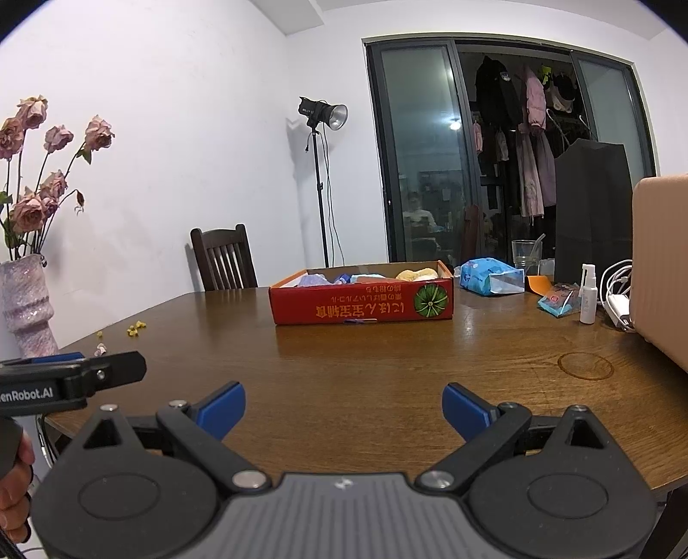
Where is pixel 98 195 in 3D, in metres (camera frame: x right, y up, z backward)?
(-0.702, 0.329, -0.669)

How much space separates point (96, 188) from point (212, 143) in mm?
660

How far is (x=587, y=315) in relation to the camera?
1.336 ft

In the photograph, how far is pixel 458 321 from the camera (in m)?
0.500

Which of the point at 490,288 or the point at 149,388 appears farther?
the point at 490,288

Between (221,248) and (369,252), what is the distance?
1134mm

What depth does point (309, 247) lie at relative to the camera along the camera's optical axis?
2.231 meters

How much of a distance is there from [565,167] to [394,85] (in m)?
1.840

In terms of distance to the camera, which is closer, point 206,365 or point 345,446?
point 345,446

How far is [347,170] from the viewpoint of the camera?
6.576 feet

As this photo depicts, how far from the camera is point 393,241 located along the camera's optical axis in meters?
2.156

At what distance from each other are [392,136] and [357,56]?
0.698m

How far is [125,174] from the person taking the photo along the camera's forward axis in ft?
2.481

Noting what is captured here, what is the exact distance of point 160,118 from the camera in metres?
0.855

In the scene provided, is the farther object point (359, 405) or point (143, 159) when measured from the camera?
point (143, 159)

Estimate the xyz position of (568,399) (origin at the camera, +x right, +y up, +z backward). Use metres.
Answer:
(0.218, -0.087, -0.248)

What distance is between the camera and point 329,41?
1744 mm

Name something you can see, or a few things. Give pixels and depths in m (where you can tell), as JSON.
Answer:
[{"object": "tan case", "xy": [662, 266]}, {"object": "brown wooden table", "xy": [365, 365], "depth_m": 0.388}, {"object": "chair", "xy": [224, 258], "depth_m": 1.267}, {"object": "white spray bottle", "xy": [588, 296], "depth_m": 0.401}, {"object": "blue tissue pack", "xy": [490, 274], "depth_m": 0.619}, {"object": "red cardboard box", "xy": [360, 301], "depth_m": 0.536}]
